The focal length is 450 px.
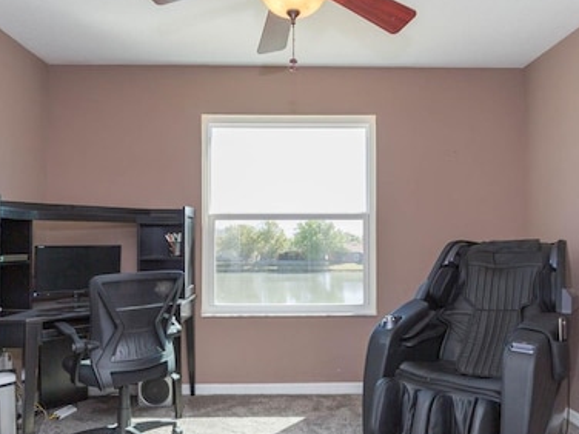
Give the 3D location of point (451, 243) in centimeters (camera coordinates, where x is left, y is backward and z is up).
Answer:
(-102, -282, -17)

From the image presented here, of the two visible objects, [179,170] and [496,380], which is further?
[179,170]

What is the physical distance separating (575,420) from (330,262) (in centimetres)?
196

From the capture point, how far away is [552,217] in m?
3.23

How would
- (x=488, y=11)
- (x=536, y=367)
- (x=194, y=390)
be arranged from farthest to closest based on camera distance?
(x=194, y=390), (x=488, y=11), (x=536, y=367)

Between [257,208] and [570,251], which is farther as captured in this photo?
[257,208]

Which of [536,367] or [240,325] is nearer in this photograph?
[536,367]

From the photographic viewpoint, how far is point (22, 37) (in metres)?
3.17

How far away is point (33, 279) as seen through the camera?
2.84 meters

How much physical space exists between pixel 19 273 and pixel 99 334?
0.85 metres

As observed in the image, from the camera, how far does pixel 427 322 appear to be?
2.55m

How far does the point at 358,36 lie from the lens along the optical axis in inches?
120

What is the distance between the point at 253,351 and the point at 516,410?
2088 mm

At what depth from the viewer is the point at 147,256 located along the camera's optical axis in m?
3.38

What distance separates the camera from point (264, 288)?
3569 mm

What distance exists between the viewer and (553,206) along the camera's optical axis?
127 inches

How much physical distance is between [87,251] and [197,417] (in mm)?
1384

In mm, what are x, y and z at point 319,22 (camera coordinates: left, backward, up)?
(-187, -2866, 1192)

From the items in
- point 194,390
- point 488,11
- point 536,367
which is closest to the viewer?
point 536,367

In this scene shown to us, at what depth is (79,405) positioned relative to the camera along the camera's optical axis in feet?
10.6

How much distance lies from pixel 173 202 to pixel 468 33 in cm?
241

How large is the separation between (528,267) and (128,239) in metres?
2.78

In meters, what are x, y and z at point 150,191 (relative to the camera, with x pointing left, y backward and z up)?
(1.08, -3.55, 0.19)
